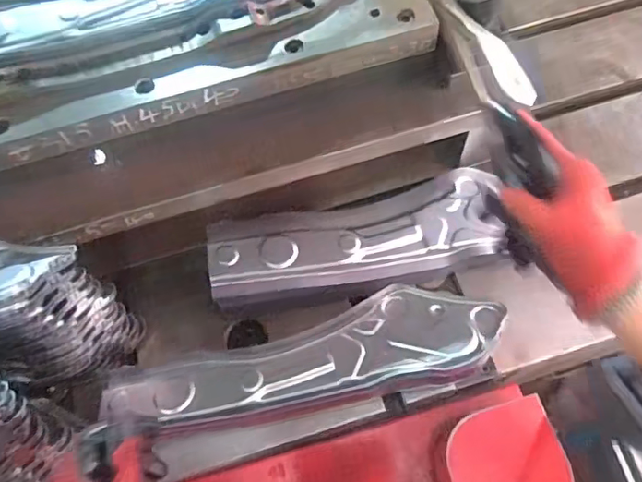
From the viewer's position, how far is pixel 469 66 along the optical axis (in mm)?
436

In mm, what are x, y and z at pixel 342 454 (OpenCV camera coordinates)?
(26, 256, 658)

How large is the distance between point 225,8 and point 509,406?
1.690 ft

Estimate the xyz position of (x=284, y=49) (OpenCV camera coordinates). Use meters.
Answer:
(-0.038, -0.201, 0.576)

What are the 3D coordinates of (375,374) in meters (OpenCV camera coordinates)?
(0.056, 0.136, 0.559)

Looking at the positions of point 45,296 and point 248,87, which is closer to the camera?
point 45,296

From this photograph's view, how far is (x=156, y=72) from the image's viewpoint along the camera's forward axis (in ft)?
1.872

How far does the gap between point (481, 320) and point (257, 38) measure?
15.13 inches

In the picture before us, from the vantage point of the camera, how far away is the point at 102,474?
41.2cm

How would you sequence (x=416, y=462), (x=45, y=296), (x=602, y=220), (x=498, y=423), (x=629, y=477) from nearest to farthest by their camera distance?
1. (x=602, y=220)
2. (x=45, y=296)
3. (x=498, y=423)
4. (x=416, y=462)
5. (x=629, y=477)

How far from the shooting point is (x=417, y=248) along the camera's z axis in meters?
0.649

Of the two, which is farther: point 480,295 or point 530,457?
point 480,295

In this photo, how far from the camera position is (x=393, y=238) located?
65.4 centimetres

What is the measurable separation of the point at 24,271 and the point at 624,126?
0.791 meters

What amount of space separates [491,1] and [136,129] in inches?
15.98

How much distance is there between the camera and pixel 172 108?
57.6 centimetres

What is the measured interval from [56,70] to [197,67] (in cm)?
14.1

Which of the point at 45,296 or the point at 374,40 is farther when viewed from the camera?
the point at 374,40

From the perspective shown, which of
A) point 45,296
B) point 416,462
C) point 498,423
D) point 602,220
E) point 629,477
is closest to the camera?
point 602,220

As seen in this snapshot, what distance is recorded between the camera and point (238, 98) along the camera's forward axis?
0.591 meters

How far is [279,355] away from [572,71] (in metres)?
0.609

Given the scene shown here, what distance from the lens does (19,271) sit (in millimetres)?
527

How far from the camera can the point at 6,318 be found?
506mm
